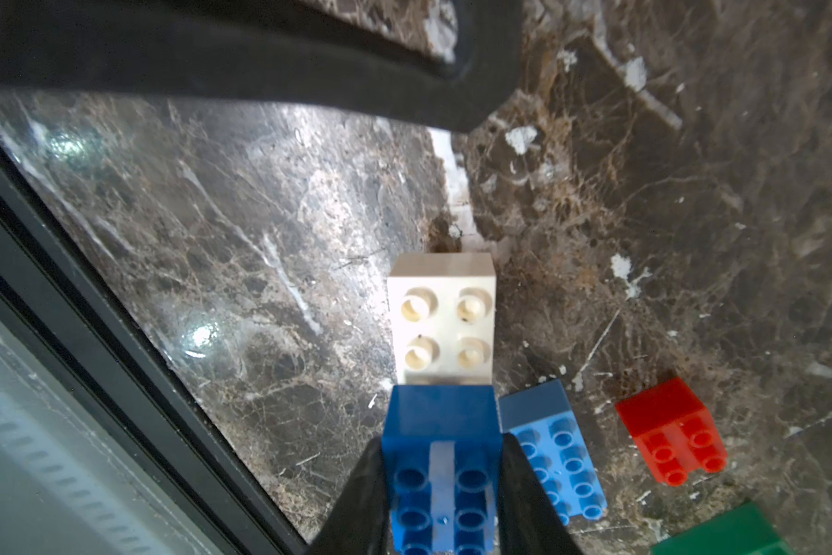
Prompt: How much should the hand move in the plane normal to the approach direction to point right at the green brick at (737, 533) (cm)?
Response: right: 16.3 and down: 10.7

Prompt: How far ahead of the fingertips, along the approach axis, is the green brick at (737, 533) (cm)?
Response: 3.3

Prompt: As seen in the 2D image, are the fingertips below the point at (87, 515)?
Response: no

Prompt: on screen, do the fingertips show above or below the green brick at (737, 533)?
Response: above

